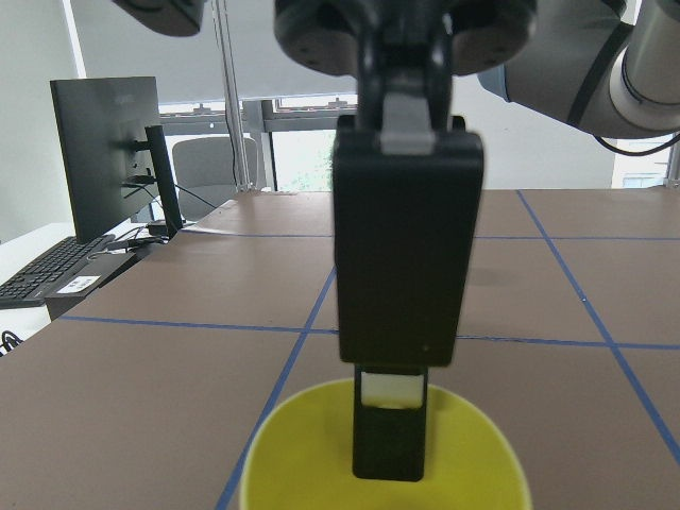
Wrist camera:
Question: Which has the lower depth value, the cup at pixel (318, 463) or pixel (29, 473)? Answer in JSON.
Answer: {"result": "cup at pixel (318, 463)"}

Question: Camera distance of pixel (576, 492) (cm)? Answer in JSON.
Answer: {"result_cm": 41.7}

Question: depth of pixel (653, 135)
I need it in cm. Answer in JSON.
Answer: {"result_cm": 38.6}

